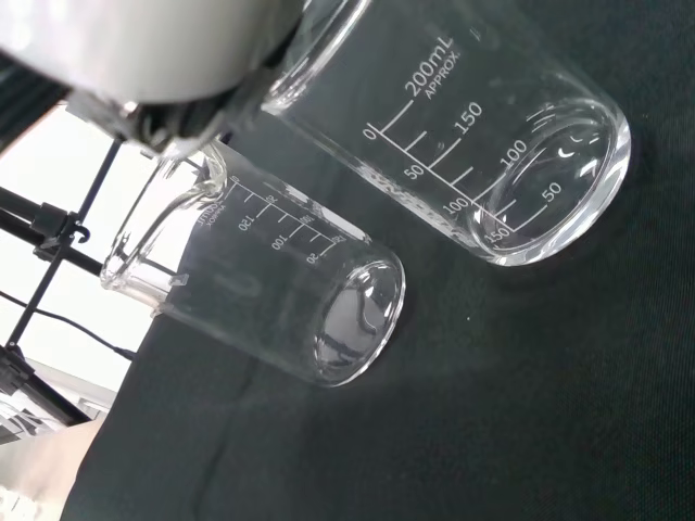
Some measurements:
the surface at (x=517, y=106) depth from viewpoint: 176mm
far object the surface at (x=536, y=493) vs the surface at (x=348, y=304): The surface at (x=348, y=304)
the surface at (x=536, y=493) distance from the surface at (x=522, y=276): 68mm
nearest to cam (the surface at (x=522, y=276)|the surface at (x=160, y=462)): The surface at (x=522, y=276)
